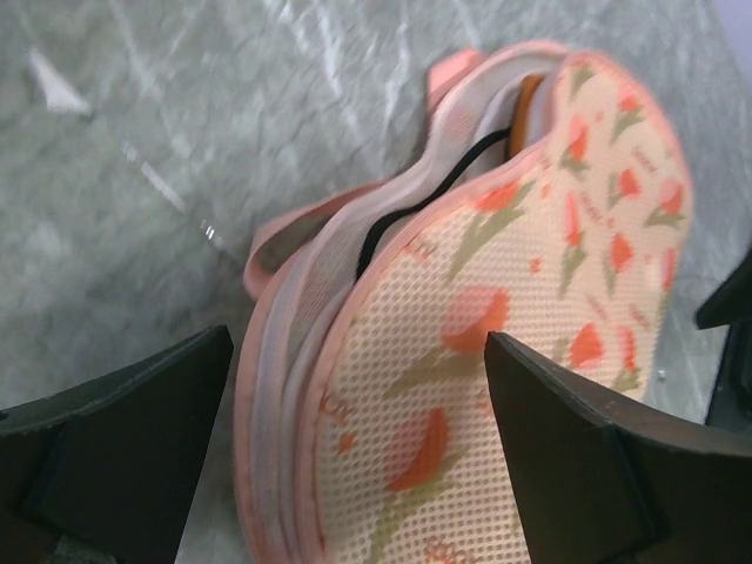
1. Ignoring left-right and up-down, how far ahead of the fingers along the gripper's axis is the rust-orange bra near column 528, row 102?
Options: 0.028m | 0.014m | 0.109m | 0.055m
0.109m
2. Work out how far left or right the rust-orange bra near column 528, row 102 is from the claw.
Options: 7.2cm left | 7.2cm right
7.2cm right
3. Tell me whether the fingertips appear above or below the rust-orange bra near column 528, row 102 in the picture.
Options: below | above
below
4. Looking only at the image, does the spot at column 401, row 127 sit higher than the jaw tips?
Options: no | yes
yes
